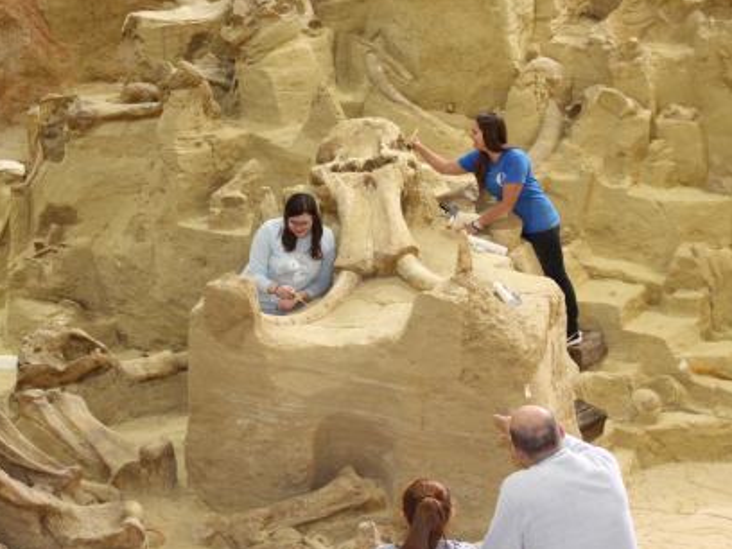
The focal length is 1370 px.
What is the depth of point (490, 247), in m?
7.855
